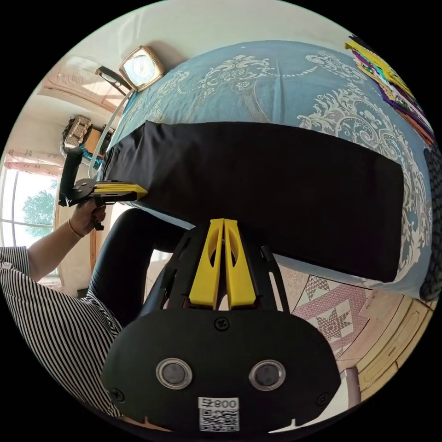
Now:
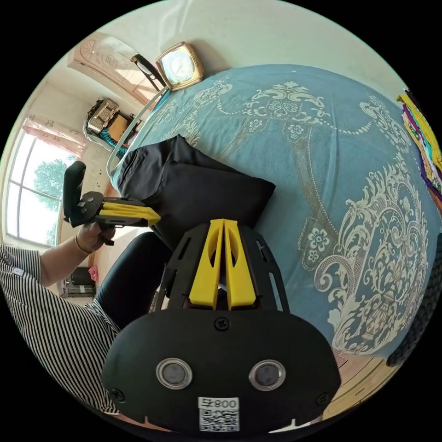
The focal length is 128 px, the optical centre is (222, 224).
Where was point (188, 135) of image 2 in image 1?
[155, 119]
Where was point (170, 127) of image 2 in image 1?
[139, 120]
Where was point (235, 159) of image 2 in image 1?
[193, 119]
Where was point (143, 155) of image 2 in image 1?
[118, 149]
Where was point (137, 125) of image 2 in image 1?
[109, 133]
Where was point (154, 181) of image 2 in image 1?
[129, 165]
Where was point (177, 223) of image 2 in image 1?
[151, 184]
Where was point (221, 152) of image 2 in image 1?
[182, 119]
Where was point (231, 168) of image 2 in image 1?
[190, 125]
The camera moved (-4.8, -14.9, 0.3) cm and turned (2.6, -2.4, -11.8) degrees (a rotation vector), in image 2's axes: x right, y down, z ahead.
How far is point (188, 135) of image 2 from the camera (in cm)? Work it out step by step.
In image 1: (155, 119)
Lens distortion: too large to triangulate
Depth ~ 49.6 cm
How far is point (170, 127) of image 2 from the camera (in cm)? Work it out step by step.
In image 1: (139, 120)
Lens distortion: too large to triangulate
Depth ~ 59.8 cm
